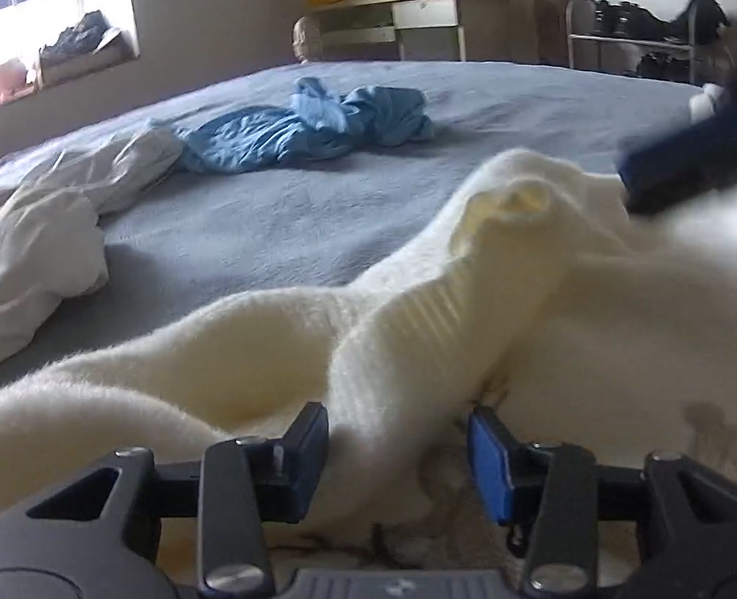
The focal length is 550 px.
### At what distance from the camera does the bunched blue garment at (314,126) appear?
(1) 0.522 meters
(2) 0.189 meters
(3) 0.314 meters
1

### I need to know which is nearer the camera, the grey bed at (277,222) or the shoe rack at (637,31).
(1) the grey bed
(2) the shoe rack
1

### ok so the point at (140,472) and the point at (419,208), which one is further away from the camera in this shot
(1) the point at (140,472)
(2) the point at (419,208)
2

